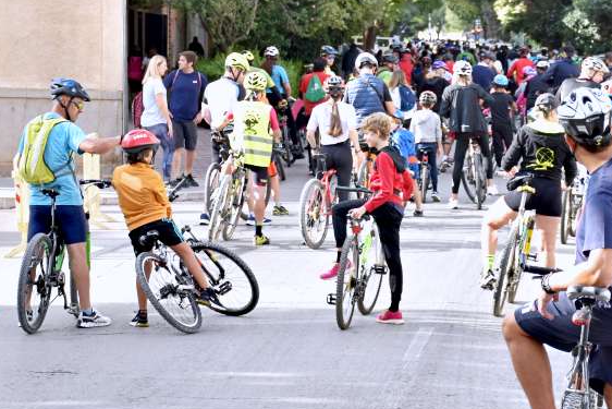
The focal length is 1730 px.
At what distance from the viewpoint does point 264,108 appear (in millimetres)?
17549

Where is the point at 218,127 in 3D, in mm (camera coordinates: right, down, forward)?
(-972, -858, 19361)

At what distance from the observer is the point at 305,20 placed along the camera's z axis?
112 feet

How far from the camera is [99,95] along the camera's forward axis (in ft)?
80.6

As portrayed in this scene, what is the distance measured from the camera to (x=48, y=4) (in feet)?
80.7

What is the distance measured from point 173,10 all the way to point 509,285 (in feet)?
82.5

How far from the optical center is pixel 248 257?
16.7m

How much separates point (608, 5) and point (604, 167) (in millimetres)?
46687

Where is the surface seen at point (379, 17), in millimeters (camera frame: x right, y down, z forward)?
(1651, -4171, 38891)

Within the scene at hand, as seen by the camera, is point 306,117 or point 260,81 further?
point 306,117

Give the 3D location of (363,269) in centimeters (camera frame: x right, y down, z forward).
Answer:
(42, 48, 1282)

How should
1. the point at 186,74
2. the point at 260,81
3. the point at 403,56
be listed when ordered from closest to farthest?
the point at 260,81 → the point at 186,74 → the point at 403,56

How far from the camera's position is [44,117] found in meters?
12.6

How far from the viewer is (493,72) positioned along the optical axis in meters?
26.1

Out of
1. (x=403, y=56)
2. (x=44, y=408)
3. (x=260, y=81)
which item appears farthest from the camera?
(x=403, y=56)

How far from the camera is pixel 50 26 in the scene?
24605 mm

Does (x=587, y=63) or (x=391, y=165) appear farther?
(x=587, y=63)

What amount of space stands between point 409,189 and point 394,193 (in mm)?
138

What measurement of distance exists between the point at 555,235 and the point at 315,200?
4.50 m

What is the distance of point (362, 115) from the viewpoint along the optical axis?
1953 cm

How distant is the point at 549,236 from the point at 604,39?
43.6 metres

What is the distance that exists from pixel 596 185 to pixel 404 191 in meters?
6.19

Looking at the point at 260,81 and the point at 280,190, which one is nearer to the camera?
the point at 260,81
